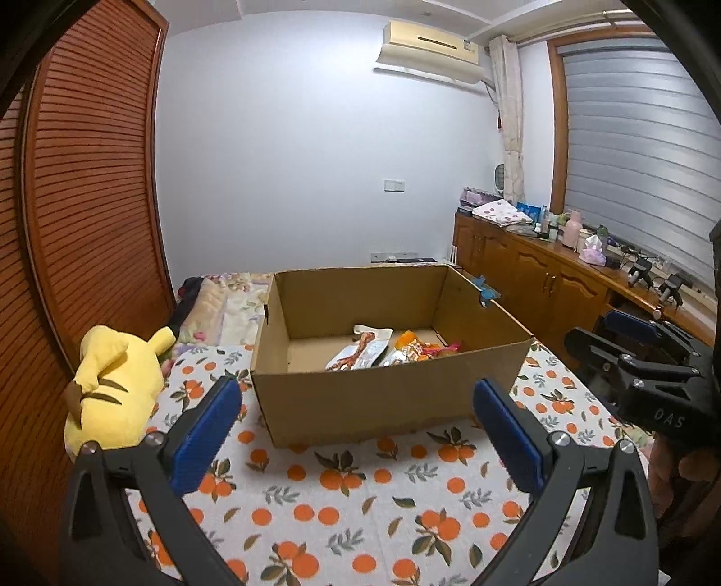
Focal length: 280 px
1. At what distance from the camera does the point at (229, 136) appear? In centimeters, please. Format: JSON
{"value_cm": 162.3}
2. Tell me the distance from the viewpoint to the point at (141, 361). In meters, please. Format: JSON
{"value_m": 0.499}
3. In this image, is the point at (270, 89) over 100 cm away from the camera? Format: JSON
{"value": true}
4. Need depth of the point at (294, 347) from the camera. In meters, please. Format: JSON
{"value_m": 0.453}
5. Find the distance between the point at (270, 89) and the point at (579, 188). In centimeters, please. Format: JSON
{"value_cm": 232.2}
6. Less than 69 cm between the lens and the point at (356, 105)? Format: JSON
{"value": false}
